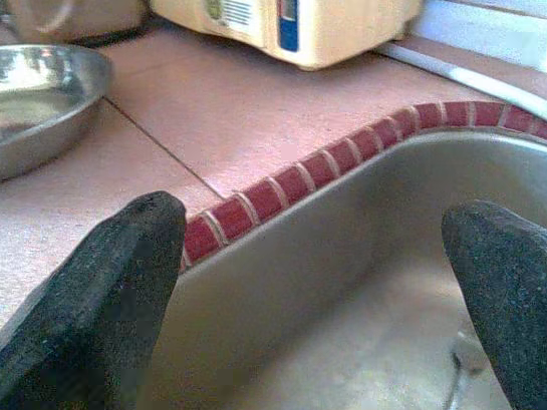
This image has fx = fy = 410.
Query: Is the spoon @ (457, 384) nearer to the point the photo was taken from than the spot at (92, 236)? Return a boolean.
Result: false
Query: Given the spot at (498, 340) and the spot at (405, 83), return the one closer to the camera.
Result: the spot at (498, 340)
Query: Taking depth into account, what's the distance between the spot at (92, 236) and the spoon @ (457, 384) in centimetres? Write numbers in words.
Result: twenty-nine centimetres
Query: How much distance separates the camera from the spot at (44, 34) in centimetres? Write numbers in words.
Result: thirty-three centimetres
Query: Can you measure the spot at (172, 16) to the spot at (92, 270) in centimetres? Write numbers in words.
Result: thirty-four centimetres
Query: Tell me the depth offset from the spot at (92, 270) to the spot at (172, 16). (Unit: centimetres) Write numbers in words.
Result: twenty-nine centimetres
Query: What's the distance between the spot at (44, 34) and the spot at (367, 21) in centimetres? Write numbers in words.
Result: twenty-seven centimetres
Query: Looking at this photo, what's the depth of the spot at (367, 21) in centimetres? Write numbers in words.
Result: twenty-seven centimetres
